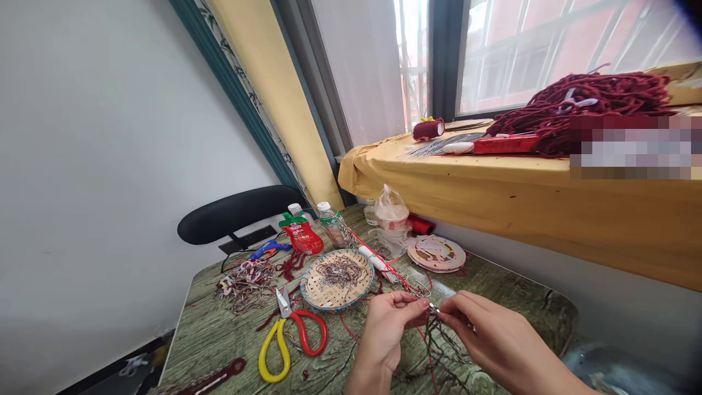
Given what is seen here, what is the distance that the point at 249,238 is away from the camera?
3.046 feet

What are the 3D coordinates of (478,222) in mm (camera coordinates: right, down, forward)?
(265, 67, 359)

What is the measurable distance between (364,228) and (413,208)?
0.755 feet

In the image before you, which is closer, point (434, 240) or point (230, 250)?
point (434, 240)

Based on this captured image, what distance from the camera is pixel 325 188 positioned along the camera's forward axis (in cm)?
69.9

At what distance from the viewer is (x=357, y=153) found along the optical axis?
0.581 meters

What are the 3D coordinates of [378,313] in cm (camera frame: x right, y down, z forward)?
(3.6, 20.4, 22.9)

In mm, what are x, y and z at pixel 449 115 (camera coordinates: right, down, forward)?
(487, -544, 854)

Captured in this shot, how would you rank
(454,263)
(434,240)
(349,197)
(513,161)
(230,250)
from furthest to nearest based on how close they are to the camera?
(230,250)
(349,197)
(434,240)
(454,263)
(513,161)

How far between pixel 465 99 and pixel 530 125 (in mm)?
726

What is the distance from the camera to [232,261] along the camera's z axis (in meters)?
0.605

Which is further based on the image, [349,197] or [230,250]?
[230,250]

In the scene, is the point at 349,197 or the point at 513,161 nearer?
the point at 513,161

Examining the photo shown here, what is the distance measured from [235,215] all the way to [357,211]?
0.546m

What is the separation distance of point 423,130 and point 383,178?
0.287 meters

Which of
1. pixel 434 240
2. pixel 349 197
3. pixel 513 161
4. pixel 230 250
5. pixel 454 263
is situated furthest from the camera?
pixel 230 250

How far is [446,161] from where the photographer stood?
0.355 metres

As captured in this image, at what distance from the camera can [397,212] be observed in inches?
17.92

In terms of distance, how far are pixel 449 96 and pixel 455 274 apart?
3.194 feet

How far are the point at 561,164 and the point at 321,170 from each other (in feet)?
1.892

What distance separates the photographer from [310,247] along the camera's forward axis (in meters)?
0.533

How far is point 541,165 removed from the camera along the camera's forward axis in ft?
0.845

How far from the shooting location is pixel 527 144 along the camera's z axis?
0.292 meters
